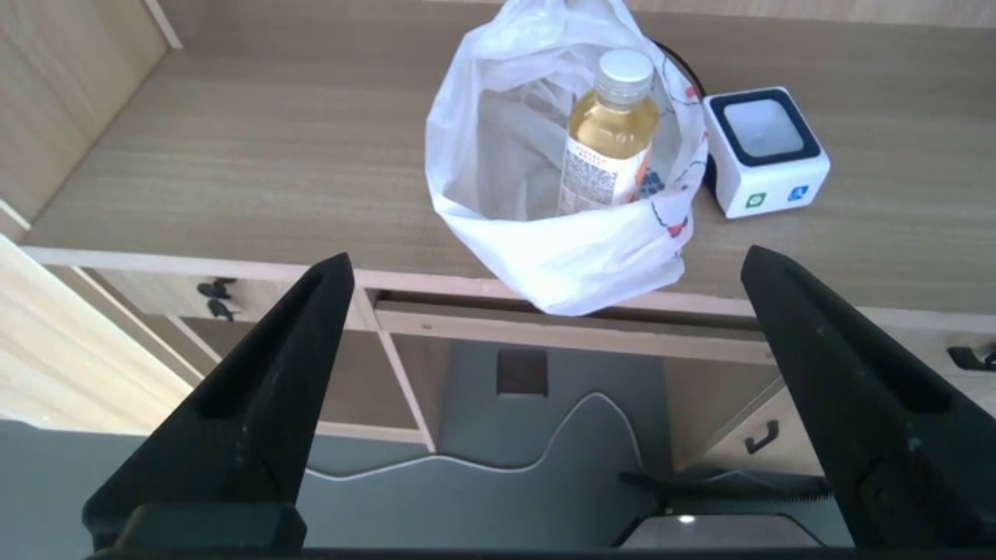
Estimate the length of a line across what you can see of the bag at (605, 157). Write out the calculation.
Physical span ≈ 23.0 cm
Opposite edges: (427, 157), (705, 157)
Apparent span = 705 − 427 = 278 px
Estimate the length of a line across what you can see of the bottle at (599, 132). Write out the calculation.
Physical span ≈ 5.9 cm
Opposite edges: (568, 128), (653, 139)
Apparent span = √((653 − 568)² + (139 − 128)²) = 86 px
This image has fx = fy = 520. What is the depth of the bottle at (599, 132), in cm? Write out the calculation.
Depth = focal length × physical span ÷ apparent span = 520 × 5.9 ÷ 86 = 35.7 cm
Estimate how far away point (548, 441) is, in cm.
102.5
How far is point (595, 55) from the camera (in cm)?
51.9
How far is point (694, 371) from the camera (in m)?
0.916
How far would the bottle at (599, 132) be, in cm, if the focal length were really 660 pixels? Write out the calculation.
Depth = focal length × physical span ÷ apparent span = 660 × 5.9 ÷ 86 = 45.3 cm
